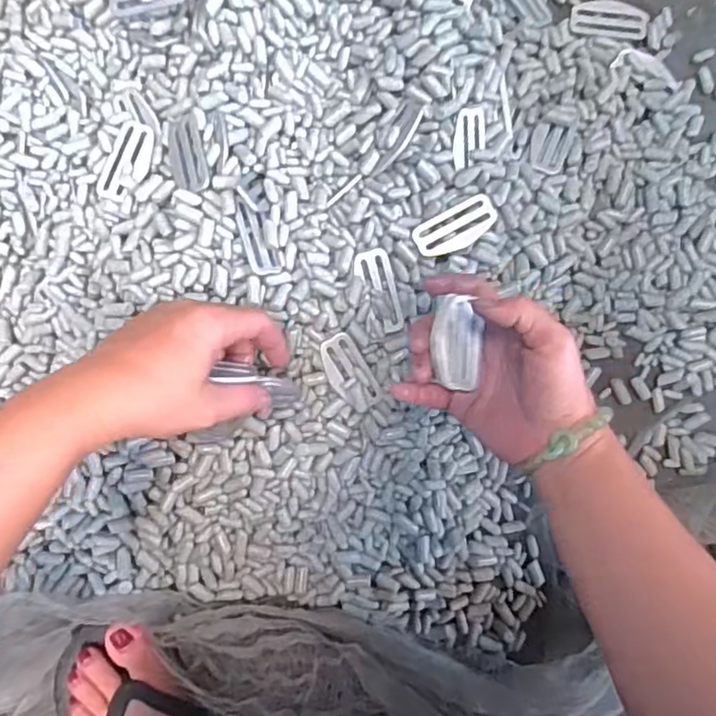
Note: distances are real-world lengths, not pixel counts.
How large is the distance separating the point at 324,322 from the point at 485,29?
0.249m

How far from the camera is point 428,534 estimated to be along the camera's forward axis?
456mm

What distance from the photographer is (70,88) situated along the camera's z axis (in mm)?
425

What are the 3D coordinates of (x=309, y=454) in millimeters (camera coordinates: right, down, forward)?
(-35, 69, 431)

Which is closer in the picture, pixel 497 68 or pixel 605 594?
pixel 605 594

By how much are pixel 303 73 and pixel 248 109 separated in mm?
47

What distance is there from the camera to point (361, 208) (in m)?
0.411

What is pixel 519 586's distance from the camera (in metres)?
0.482

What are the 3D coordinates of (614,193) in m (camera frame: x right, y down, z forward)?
(0.196, -0.126, 0.457)

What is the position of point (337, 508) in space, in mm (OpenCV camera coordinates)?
(-16, 115, 461)

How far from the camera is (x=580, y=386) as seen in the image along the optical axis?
1.111 feet

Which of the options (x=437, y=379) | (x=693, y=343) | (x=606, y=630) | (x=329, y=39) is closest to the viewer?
(x=606, y=630)

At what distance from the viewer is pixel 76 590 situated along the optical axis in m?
0.444

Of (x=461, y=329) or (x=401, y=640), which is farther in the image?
(x=401, y=640)

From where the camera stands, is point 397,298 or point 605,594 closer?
point 605,594

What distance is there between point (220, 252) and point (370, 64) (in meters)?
0.172

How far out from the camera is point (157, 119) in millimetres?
423

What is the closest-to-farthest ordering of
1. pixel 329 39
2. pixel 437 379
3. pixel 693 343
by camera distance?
pixel 437 379 → pixel 329 39 → pixel 693 343

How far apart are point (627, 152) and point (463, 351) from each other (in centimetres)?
22.3

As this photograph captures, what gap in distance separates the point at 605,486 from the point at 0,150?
0.459m

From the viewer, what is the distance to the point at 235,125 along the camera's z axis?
16.36 inches

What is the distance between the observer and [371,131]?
0.421m

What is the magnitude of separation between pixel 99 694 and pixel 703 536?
0.466 meters
